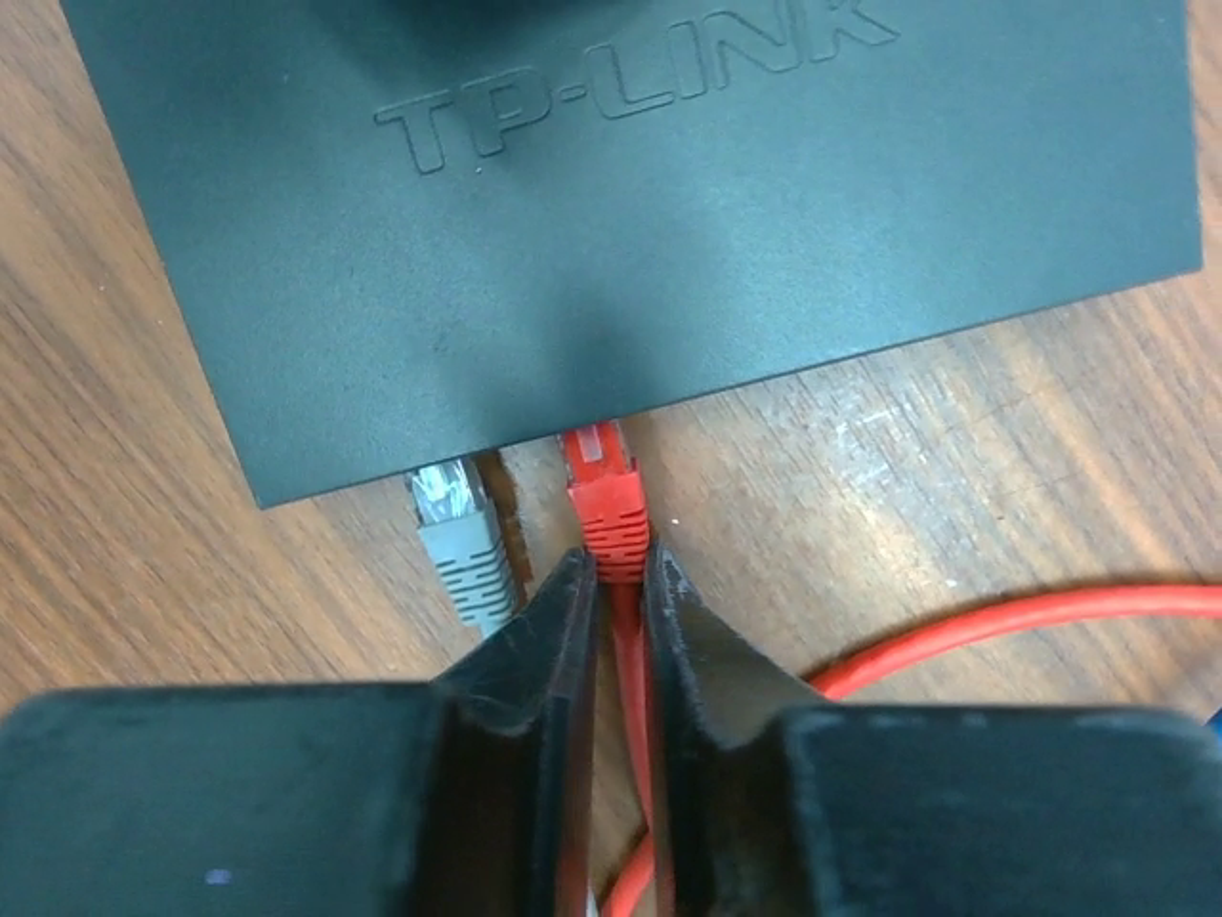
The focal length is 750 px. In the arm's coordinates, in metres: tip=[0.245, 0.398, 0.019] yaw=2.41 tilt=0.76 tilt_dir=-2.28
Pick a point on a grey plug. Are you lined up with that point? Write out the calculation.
Grey plug: pixel (455, 526)
Where the gripper would land, going straight down: (619, 560)
Error right in the picture ≈ -0.030 m
Error up in the picture ≈ 0.009 m
Picture right, in the arm's axes = (cos(yaw), sin(yaw)) = (cos(2.41), sin(2.41)) = (-0.744, 0.668)
Picture up, in the arm's axes = (-sin(yaw), cos(yaw)) = (-0.668, -0.744)
Move = error right × picture right + error up × picture up = -0.030 × (-0.744, 0.668) + 0.009 × (-0.668, -0.744) = (0.016, -0.027) m
Goal = tip + move = (0.245, 0.398) + (0.016, -0.027) = (0.261, 0.371) m
Length of the move = √(0.016² + (-0.027)²) = 0.031 m
Lined up (within 0.02 m)? 0.031 ≥ 0.02, so no
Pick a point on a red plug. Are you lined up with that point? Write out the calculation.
Red plug: pixel (608, 497)
Where the gripper would land, going straight down: (619, 560)
Error right in the picture ≈ -0.001 m
Error up in the picture ≈ 0.015 m
Picture right, in the arm's axes = (cos(yaw), sin(yaw)) = (cos(2.41), sin(2.41)) = (-0.744, 0.668)
Picture up, in the arm's axes = (-sin(yaw), cos(yaw)) = (-0.668, -0.744)
Move = error right × picture right + error up × picture up = -0.001 × (-0.744, 0.668) + 0.015 × (-0.668, -0.744) = (-0.009, -0.012) m
Goal = tip + move = (0.245, 0.398) + (-0.009, -0.012) = (0.236, 0.386) m
Length of the move = √((-0.009)² + (-0.012)²) = 0.015 m
Lined up (within 0.02 m)? 0.015 < 0.02, so yes
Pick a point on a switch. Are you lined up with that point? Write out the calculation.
Switch: pixel (631, 230)
Where the gripper would land, going straight down: (619, 560)
Error right in the picture ≈ 0.003 m
Error up in the picture ≈ 0.059 m
Picture right, in the arm's axes = (cos(yaw), sin(yaw)) = (cos(2.41), sin(2.41)) = (-0.744, 0.668)
Picture up, in the arm's axes = (-sin(yaw), cos(yaw)) = (-0.668, -0.744)
Move = error right × picture right + error up × picture up = 0.003 × (-0.744, 0.668) + 0.059 × (-0.668, -0.744) = (-0.042, -0.042) m
Goal = tip + move = (0.245, 0.398) + (-0.042, -0.042) = (0.203, 0.356) m
Length of the move = √((-0.042)² + (-0.042)²) = 0.059 m
Lined up (within 0.02 m)? 0.059 ≥ 0.02, so no
